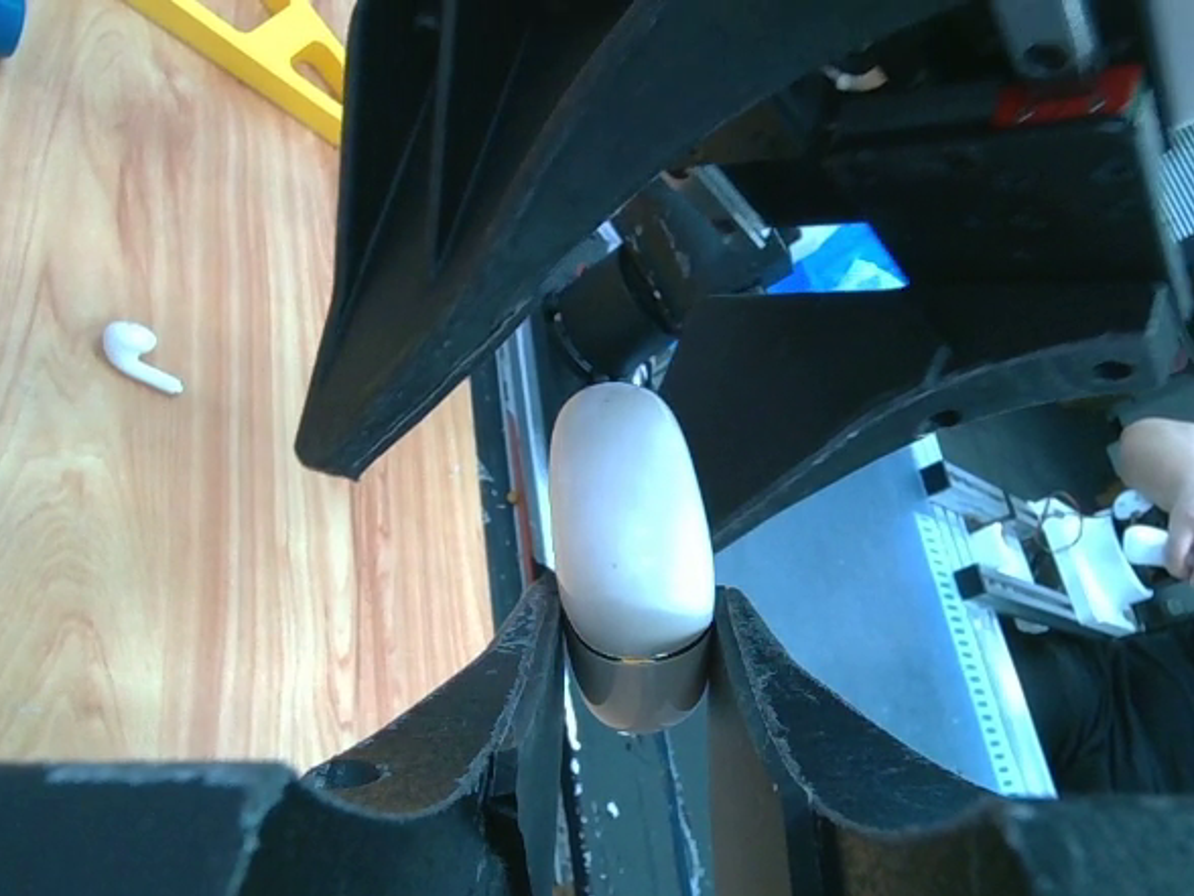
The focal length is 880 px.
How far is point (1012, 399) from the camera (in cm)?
16.8
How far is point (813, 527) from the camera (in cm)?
65.9
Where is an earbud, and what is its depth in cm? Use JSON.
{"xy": [128, 340], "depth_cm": 31.4}
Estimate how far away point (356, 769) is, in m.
0.074
